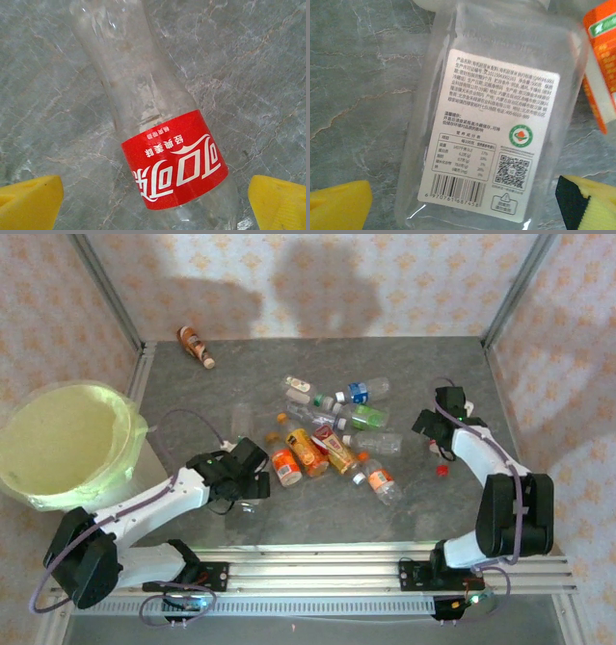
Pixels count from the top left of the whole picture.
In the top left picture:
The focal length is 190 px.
approach-axis distance from the gripper tips to the red-label bottle at (x=174, y=165): 1.2 centimeters.
the red-label bottle at (x=174, y=165) lateral side vs the fingertips: Right.
in-hand camera vertical offset from the gripper's centerline to the red-label bottle at (x=174, y=165): Up 0.1 centimeters.
